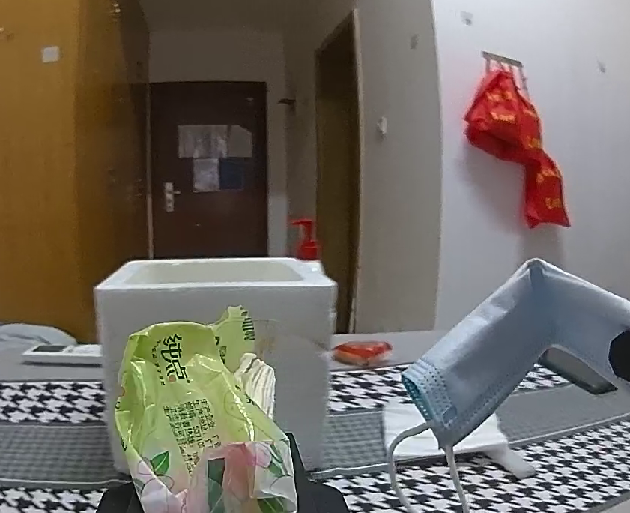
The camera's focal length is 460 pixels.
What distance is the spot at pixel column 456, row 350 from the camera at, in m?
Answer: 0.180 metres
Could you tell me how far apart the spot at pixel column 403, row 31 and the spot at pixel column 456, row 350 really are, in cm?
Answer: 192.4 centimetres
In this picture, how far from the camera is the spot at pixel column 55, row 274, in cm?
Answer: 139.6 centimetres
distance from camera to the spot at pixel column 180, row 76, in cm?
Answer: 377.0 centimetres
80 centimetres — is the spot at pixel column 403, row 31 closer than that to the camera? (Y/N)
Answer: N
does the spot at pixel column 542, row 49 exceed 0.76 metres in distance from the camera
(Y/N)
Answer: Y
